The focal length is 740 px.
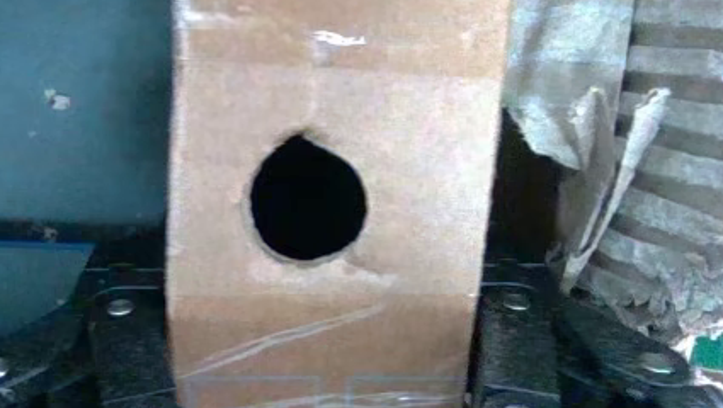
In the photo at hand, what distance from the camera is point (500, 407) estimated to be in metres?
0.10

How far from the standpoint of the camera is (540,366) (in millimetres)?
107

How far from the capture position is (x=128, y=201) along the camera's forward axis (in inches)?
11.09

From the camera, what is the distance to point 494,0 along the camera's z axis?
10.4cm

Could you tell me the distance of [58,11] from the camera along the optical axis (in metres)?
0.25
